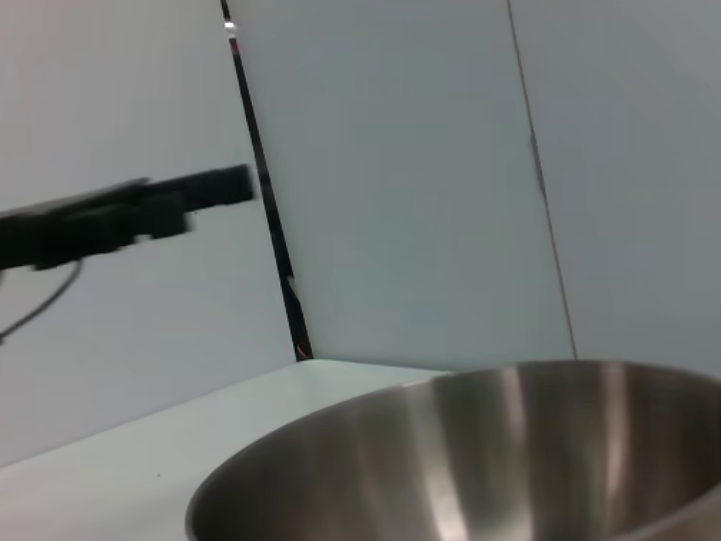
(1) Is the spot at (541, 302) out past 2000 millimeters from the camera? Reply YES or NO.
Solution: NO
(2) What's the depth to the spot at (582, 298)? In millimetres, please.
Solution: 679 millimeters
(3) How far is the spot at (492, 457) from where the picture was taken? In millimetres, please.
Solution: 425 millimeters
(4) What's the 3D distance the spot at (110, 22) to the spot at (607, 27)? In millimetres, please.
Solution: 533 millimeters
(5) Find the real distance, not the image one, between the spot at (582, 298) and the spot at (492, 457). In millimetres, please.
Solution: 285 millimeters
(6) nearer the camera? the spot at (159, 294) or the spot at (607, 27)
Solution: the spot at (607, 27)
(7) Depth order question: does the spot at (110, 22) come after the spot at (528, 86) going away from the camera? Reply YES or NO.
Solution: YES
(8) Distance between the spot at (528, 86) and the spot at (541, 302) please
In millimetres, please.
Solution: 176 millimeters
